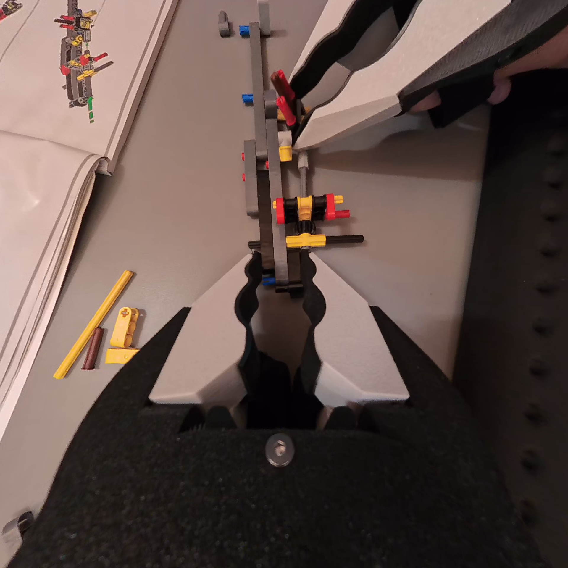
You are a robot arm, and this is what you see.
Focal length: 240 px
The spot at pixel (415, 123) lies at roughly 17.1 cm from the camera.
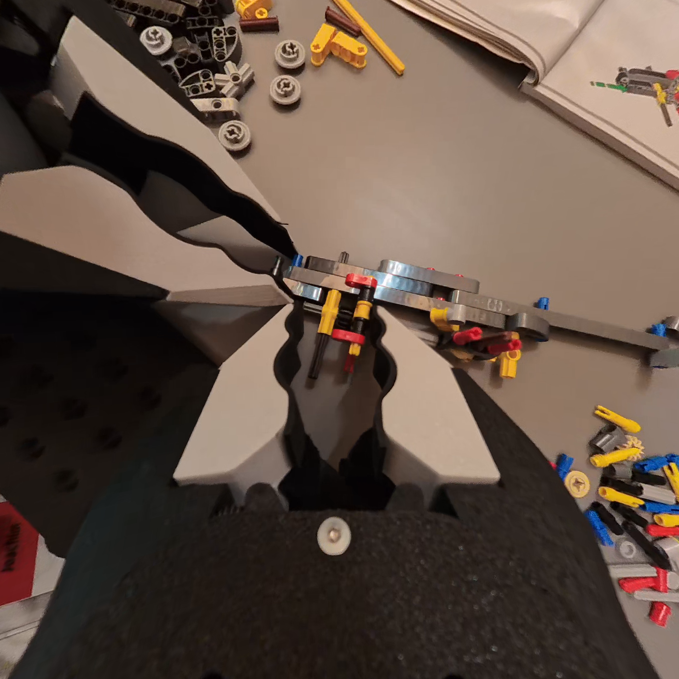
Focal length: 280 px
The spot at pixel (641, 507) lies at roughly 14.5 cm from the camera.
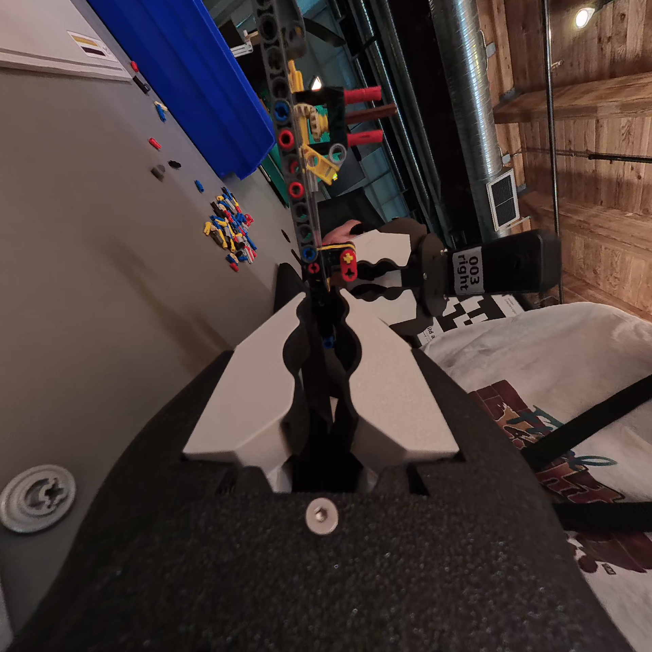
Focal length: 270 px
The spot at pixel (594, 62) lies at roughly 251.7 cm from the camera.
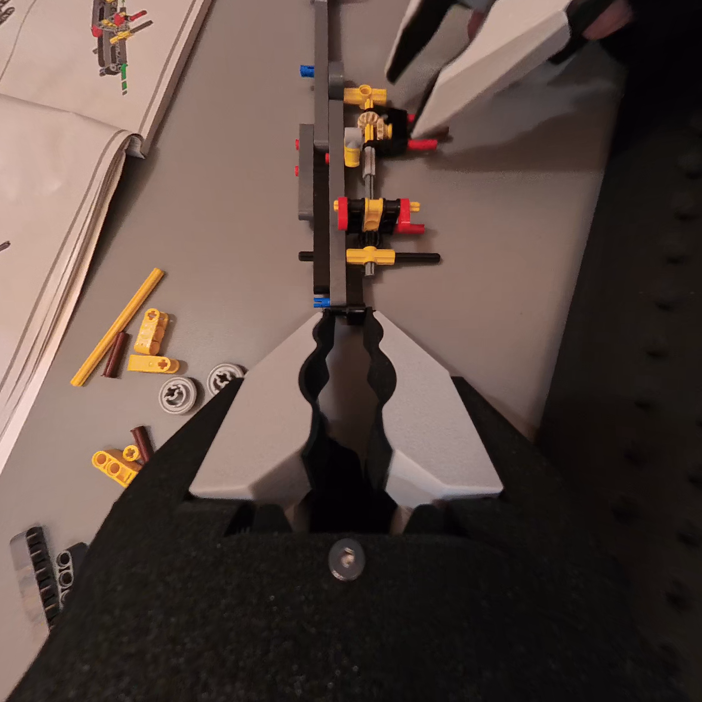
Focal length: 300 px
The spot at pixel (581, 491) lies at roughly 11.8 cm from the camera.
